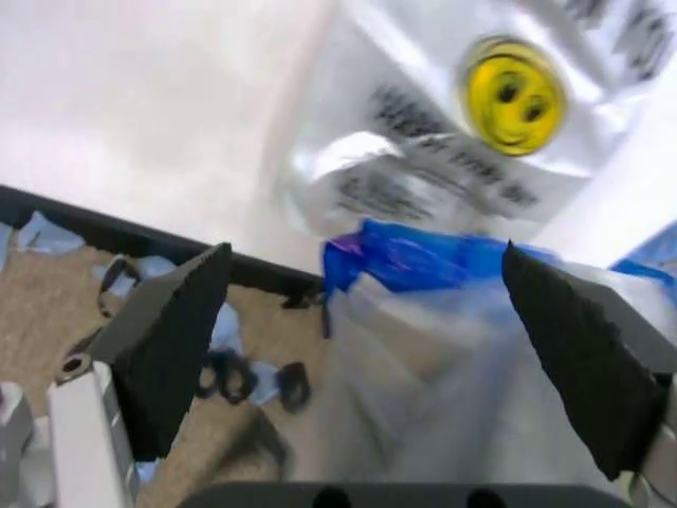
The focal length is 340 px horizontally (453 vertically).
Let me check the distance from the spot at pixel x=114, y=352 to the spot at pixel x=151, y=207.
a: 250 mm
b: 625 mm
c: 989 mm
d: 395 mm
d

The spot at pixel x=524, y=267 is how far from the camera?
a: 198 mm
b: 660 mm
c: 362 mm
d: 109 mm
d

Which is nearer in depth, the spot at pixel x=292, y=379 or the spot at pixel x=151, y=207?
a: the spot at pixel x=292, y=379
b: the spot at pixel x=151, y=207
b

Quick sanity check: the spot at pixel x=110, y=91 more than 660 mm out from the camera?
a: No
b: Yes
a

Quick one: depth of the spot at pixel x=246, y=409?
a: 864 mm
b: 459 mm
c: 244 mm
d: 129 mm
b

